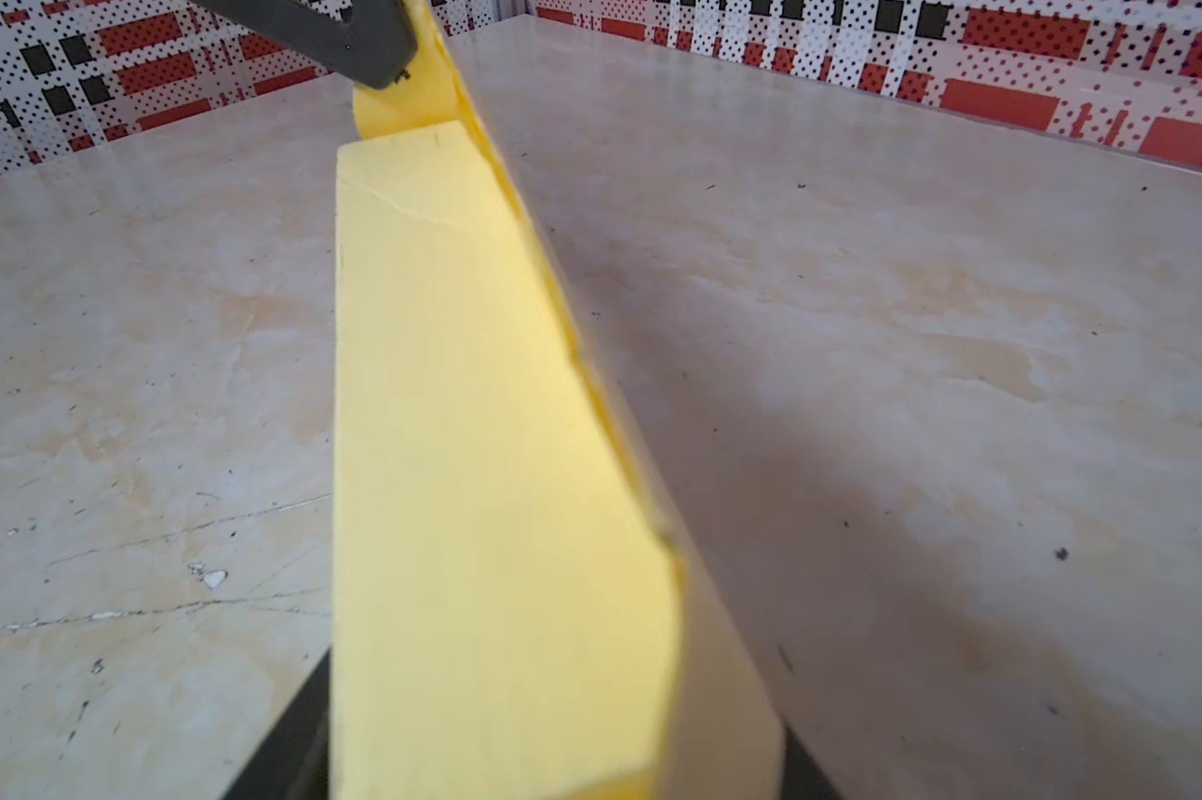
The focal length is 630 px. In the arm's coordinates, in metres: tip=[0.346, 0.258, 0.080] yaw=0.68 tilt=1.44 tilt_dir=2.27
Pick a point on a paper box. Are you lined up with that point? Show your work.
Paper box: at (462, 448)
Going straight down, the gripper lands at: (511, 674)
Error right in the image: about -0.004 m
Error up in the image: about 0.013 m
Image right, in the arm's axes = (cos(yaw), sin(yaw)) = (cos(0.68), sin(0.68)) = (0.778, 0.629)
Image up, in the arm's axes = (-sin(yaw), cos(yaw)) = (-0.629, 0.778)
Move = error right * image right + error up * image up = -0.004 * (0.778, 0.629) + 0.013 * (-0.629, 0.778) = (-0.011, 0.008) m
Goal = tip + move = (0.346, 0.258) + (-0.011, 0.008) = (0.335, 0.266) m
Distance to move = sqrt((-0.011)^2 + 0.008^2) = 0.014 m
Lined up (within 0.02 m)? 0.014 < 0.02, so yes
